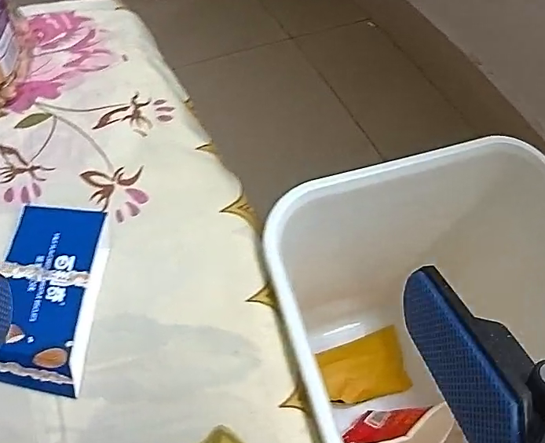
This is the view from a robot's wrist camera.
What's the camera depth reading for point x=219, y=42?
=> It's 0.756 meters away.
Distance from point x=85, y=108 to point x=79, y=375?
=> About 0.192 meters apart.
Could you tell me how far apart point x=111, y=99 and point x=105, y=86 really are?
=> I get 0.016 meters.
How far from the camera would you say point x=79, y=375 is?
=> Estimated at 0.224 meters.
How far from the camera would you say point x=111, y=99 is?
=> It's roughly 0.329 meters from the lens.
